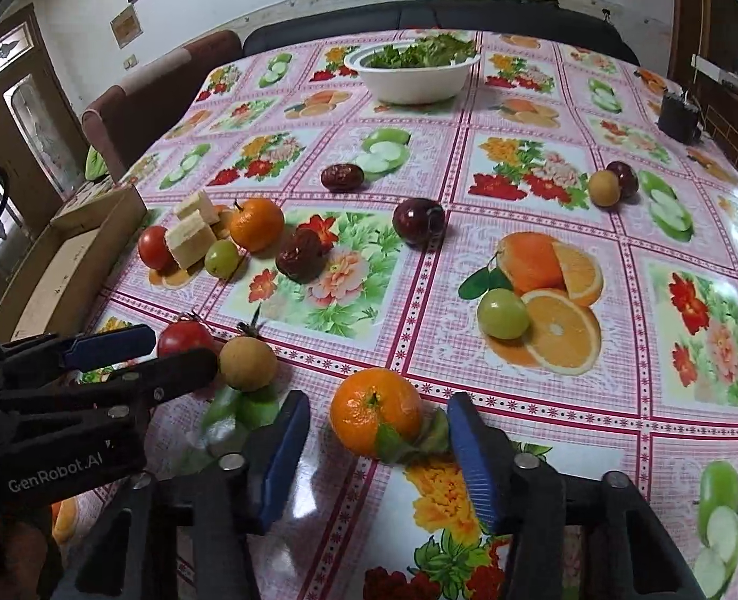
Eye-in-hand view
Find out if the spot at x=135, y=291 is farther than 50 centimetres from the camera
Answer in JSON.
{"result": false}
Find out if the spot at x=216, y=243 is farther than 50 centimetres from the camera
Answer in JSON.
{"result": false}
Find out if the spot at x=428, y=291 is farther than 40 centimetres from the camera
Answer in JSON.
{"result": false}
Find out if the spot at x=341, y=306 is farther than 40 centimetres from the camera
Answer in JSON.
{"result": false}
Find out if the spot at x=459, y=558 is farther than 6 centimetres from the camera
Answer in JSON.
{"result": true}
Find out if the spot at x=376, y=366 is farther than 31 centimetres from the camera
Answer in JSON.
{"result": false}
